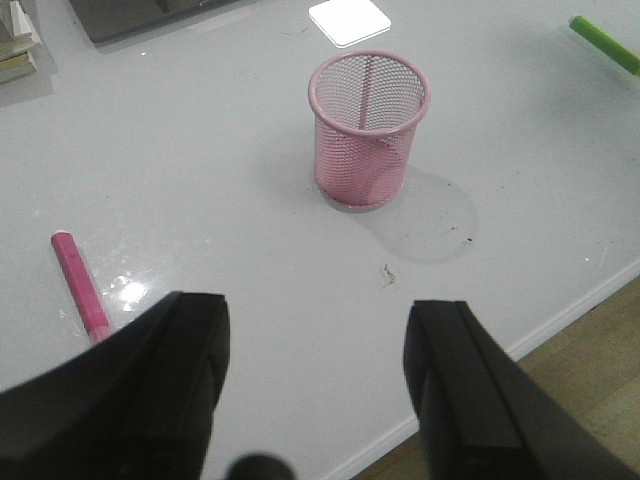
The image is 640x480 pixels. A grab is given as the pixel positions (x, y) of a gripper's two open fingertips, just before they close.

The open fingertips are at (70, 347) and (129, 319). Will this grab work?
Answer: No

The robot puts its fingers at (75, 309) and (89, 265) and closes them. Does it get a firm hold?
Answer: No

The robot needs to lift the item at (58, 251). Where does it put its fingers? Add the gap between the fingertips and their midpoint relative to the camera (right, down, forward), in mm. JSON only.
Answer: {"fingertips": [[58, 299], [106, 275]], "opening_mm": 38, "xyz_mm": [-184, 53, 382]}

